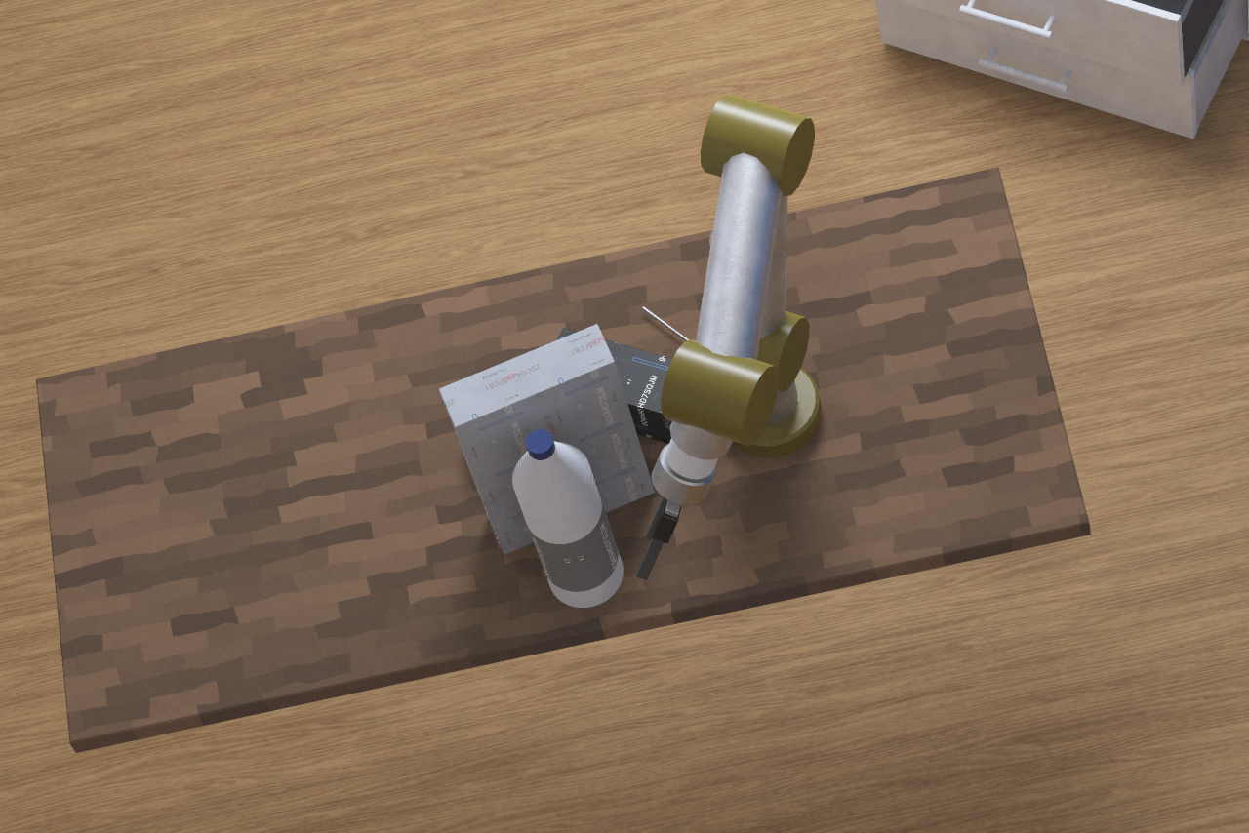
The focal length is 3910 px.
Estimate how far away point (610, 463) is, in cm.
447.1
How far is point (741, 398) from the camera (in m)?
4.084
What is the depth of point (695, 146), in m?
5.585
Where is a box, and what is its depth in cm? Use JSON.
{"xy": [557, 404], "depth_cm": 433.0}
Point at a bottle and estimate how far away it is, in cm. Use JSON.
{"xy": [567, 521], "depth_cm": 432.3}
